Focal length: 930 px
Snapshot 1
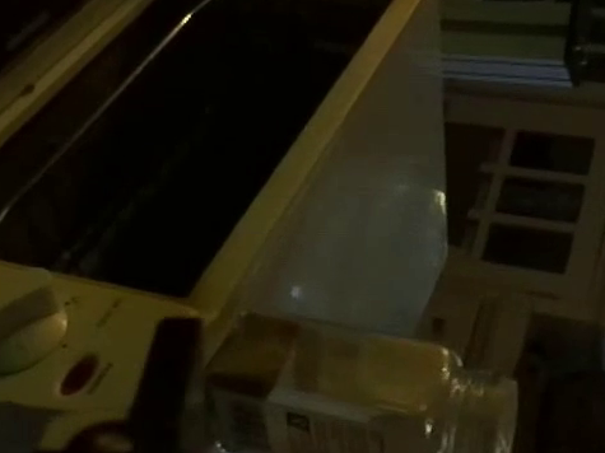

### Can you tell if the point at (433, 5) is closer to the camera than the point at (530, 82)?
Yes

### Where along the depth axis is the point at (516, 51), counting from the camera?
About 65.2 cm

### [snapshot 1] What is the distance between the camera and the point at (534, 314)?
About 201.5 cm

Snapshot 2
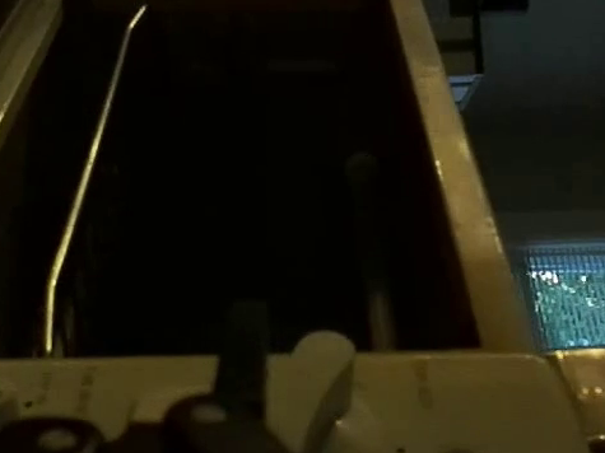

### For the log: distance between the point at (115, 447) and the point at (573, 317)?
About 262.6 cm

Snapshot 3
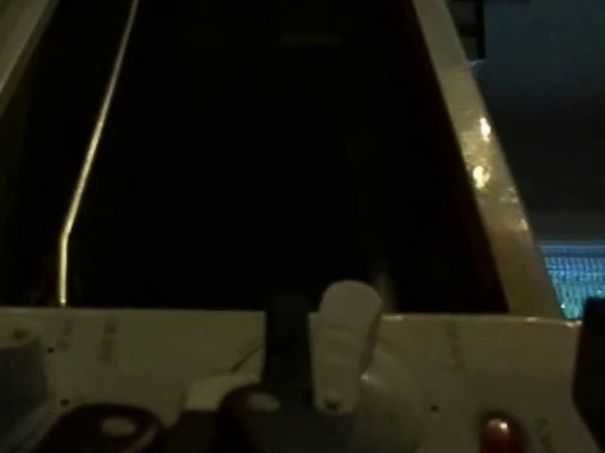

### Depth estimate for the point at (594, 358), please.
About 16.2 cm

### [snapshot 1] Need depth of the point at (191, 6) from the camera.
About 58.5 cm

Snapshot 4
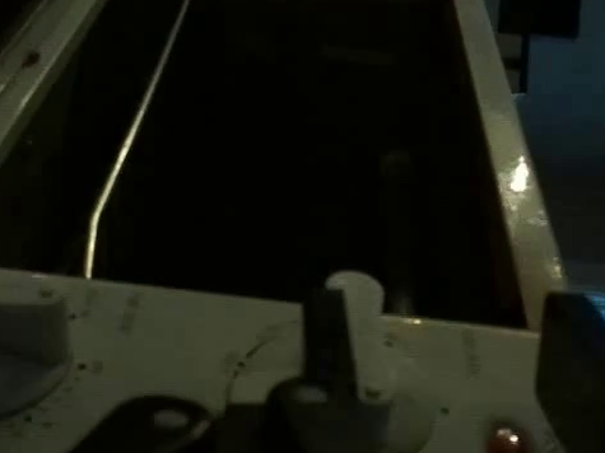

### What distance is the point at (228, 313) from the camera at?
About 20.9 cm

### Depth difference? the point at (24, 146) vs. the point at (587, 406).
About 17.5 cm

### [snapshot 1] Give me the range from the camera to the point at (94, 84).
About 53.6 cm

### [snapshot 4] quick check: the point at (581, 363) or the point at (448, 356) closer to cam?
The point at (581, 363)

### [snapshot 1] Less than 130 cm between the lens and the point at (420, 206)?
Yes

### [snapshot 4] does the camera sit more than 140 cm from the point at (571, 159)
Yes

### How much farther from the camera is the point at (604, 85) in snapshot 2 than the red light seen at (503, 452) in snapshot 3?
258.8 cm

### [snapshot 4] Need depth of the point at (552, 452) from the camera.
About 18.5 cm

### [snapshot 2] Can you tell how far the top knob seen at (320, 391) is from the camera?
About 18.3 cm

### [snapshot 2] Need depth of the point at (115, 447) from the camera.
About 12.1 cm

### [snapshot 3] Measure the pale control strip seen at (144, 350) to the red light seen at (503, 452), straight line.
About 7.7 cm

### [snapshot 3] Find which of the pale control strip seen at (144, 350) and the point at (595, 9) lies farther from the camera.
The point at (595, 9)

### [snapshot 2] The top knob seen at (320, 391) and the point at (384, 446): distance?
About 2.1 cm

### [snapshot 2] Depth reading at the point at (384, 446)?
About 19.3 cm

